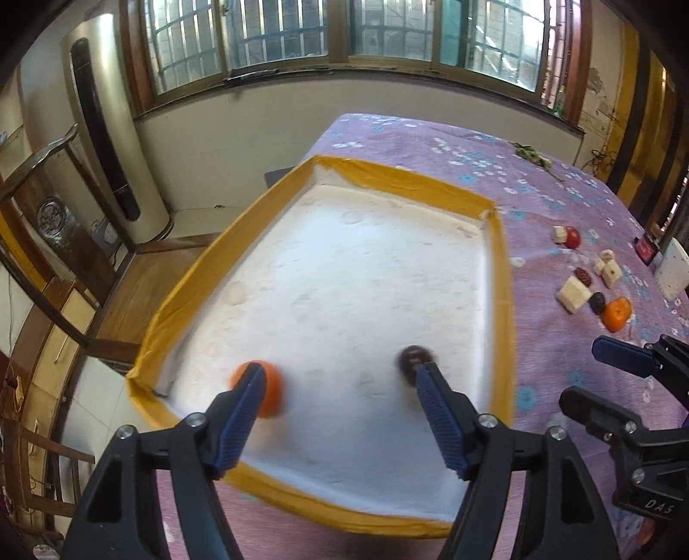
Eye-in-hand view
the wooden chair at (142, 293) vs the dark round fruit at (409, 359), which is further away the wooden chair
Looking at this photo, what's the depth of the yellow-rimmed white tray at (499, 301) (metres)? 0.185 m
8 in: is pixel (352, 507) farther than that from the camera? no
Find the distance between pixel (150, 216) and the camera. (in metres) 1.344 m
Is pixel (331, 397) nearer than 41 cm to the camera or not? yes
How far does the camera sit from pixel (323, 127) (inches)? 45.1 in
